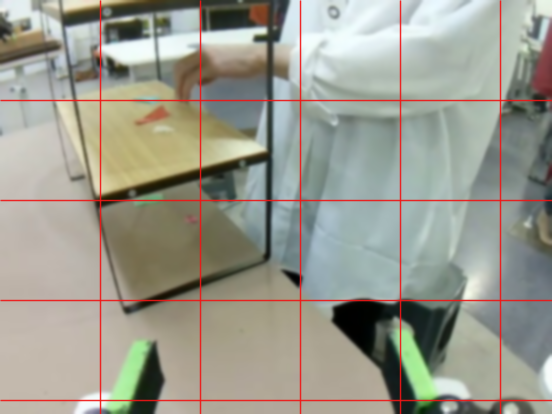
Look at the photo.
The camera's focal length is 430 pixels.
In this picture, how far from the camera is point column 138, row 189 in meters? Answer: 0.418 m
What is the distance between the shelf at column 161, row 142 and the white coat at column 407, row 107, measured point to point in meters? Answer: 0.296 m
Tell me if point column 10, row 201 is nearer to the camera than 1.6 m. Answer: Yep
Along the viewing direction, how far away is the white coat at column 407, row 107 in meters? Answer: 0.456 m
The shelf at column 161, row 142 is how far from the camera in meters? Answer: 0.506 m
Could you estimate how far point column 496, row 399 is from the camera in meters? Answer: 1.221 m
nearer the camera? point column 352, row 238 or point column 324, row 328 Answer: Point column 324, row 328
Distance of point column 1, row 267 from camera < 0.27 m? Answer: Nope
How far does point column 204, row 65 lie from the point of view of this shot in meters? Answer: 0.543 m
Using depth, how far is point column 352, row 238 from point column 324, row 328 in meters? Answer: 0.182 m
